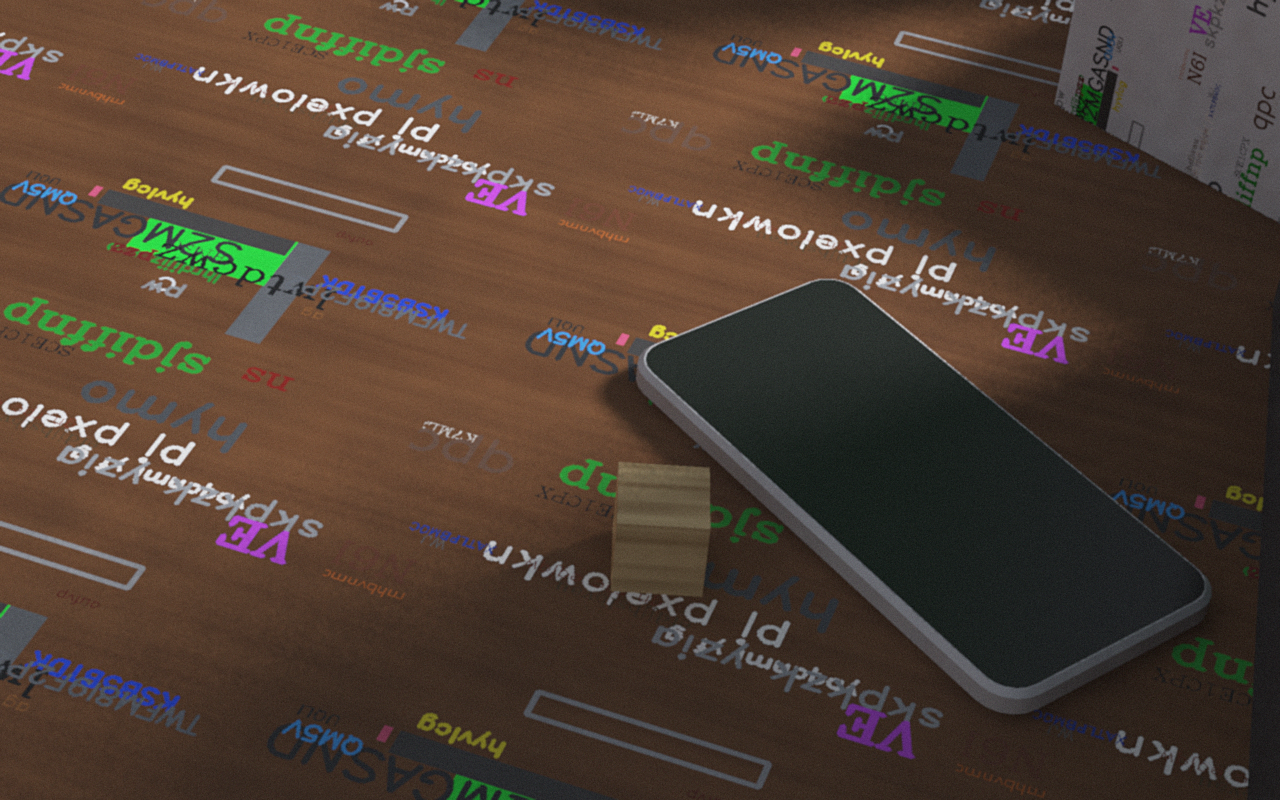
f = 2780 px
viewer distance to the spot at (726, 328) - 72.6 centimetres
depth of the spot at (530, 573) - 66.1 centimetres
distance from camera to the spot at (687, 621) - 65.2 centimetres
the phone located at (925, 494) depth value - 68.1 centimetres
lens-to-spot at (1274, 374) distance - 72.9 centimetres
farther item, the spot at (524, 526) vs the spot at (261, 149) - the spot at (261, 149)
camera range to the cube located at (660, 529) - 64.5 centimetres
